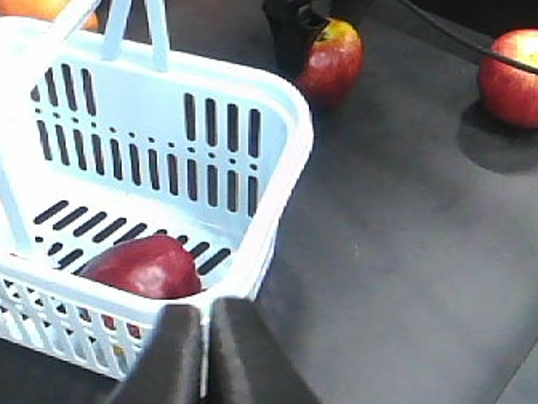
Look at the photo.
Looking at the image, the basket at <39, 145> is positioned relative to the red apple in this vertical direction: down.
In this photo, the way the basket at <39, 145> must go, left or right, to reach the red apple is right.
